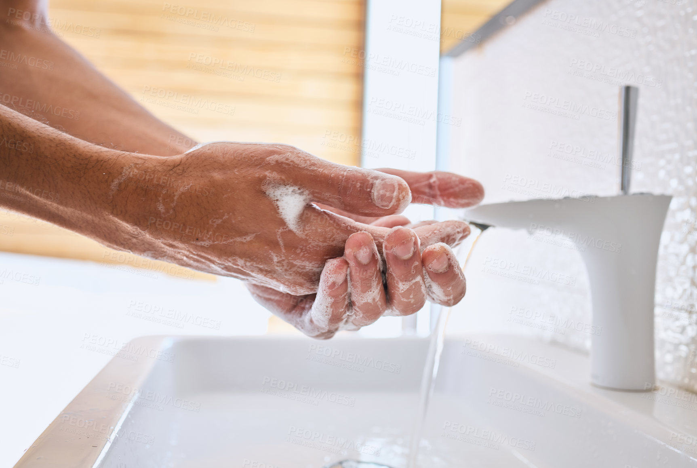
(1) Ignore everything else; how wide is the thin metal rod? No need to be exact. Write numbers in words.
Solution: One centimetre.
(2) Along the viewing direction, how far away is the thin metal rod? No need to be exact. Write numbers in words.
Solution: Forty-one centimetres.
(3) How long is the thin metal rod, measured along its longest visible side? No need to be exact. Write numbers in words.
Solution: Seven centimetres.
